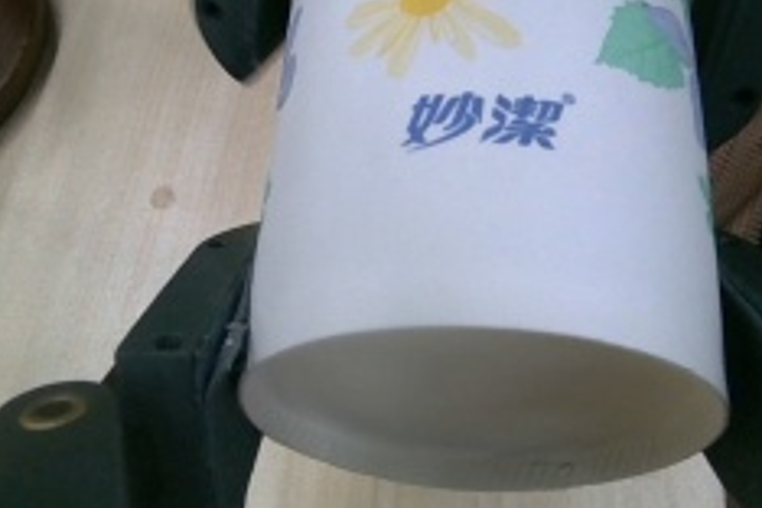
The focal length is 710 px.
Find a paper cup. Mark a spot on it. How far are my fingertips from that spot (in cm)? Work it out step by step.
Where the fingertips would meet: pixel (465, 268), depth: about 11.2 cm
Paper cup: pixel (483, 353), depth: about 5.7 cm
Ahead = object depth - fingertip depth = 5.7 - 11.2 = -5.5 cm
Right of the fingertips: about -0.4 cm
Down from the fingertips: about 0.4 cm
Total distance = sqrt(ahead^2 + right^2 + down^2) = sqrt((-5.5)^2 + (-0.4)^2 + 0.4^2) = 5.5 cm
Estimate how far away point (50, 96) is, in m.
0.190
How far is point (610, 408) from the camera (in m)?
0.065
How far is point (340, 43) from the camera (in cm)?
7.0
